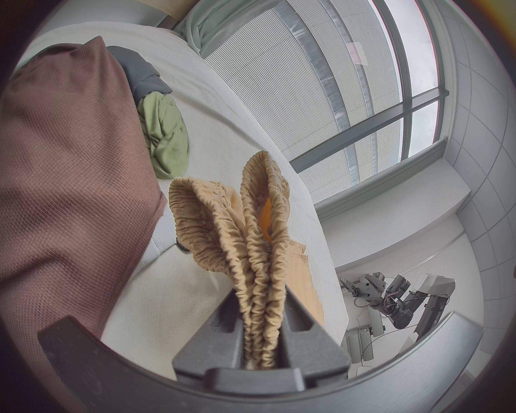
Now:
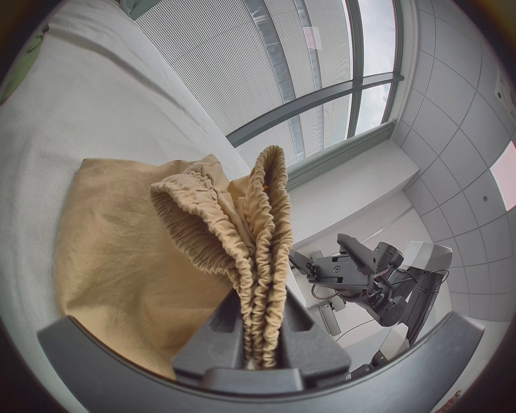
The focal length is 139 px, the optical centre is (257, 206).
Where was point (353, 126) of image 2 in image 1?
[406, 148]
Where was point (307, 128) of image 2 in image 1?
[360, 152]
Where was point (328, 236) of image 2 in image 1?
[378, 259]
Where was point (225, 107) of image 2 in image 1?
[289, 139]
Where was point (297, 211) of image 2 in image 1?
[350, 233]
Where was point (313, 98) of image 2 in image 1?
[367, 126]
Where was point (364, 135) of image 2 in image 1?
[417, 156]
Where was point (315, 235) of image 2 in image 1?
[365, 258]
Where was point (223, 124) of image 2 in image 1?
[286, 152]
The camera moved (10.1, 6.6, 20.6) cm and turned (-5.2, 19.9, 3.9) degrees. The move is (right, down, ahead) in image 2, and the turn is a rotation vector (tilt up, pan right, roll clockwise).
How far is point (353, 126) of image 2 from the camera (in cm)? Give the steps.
Match in image 1: (406, 148)
Lens distortion: too large to triangulate
Estimated depth: about 159.9 cm
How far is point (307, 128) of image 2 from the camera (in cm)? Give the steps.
Match in image 1: (360, 152)
Lens distortion: too large to triangulate
Estimated depth: about 140.2 cm
